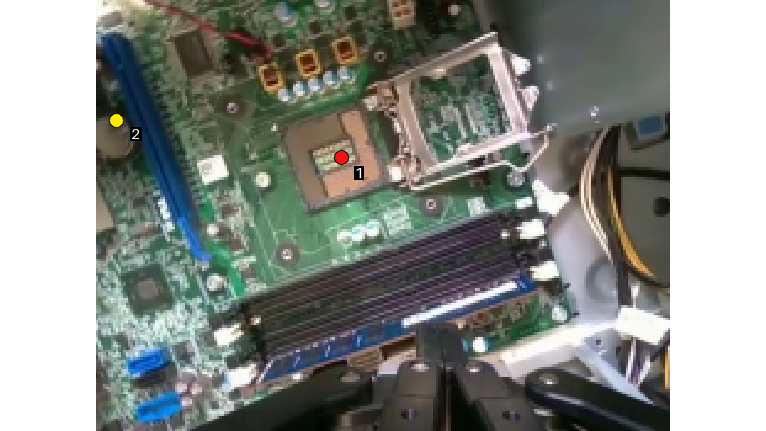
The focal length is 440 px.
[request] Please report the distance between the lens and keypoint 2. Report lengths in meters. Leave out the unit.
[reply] 0.209
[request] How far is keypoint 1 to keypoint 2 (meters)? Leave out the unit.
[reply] 0.106
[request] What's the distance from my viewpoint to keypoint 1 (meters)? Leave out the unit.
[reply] 0.212
